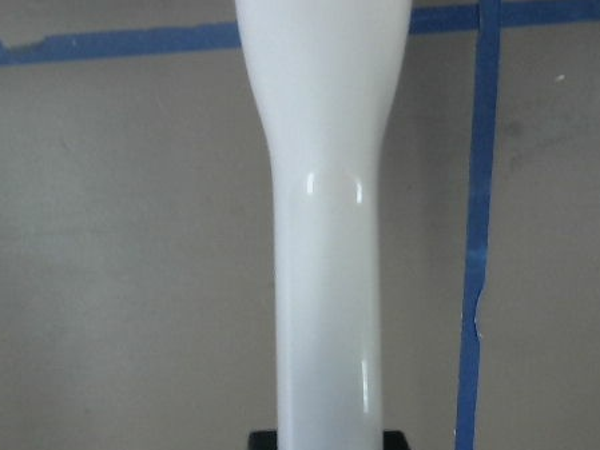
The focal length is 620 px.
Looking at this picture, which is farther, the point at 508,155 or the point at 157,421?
the point at 157,421

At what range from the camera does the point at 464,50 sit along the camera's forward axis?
25.4cm

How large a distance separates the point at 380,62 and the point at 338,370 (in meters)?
0.065

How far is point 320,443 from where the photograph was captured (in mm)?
128

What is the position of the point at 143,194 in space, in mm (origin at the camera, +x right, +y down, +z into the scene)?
(-66, -13, 260)

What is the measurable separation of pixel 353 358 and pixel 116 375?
0.192 metres

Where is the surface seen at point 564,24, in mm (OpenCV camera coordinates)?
(107, -81, 255)

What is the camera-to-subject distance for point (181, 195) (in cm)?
26.2

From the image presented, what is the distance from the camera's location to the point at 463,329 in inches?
11.75

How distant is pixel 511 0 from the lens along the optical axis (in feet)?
0.819

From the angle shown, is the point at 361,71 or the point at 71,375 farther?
the point at 71,375

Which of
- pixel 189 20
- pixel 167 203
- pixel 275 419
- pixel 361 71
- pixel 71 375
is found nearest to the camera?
pixel 361 71

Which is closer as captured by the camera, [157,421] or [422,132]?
[422,132]

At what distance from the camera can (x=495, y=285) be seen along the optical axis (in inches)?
11.49

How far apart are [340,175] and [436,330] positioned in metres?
0.188

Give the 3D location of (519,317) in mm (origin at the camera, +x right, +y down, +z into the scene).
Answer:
(106, 45, 299)

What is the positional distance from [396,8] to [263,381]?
0.685 ft

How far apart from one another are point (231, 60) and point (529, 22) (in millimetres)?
121

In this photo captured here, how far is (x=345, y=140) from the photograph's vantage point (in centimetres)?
12.8

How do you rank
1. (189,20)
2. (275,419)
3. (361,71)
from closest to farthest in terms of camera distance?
(361,71) → (189,20) → (275,419)

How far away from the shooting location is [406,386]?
0.306m

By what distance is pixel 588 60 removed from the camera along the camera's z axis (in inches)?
10.28

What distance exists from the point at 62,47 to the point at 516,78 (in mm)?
183
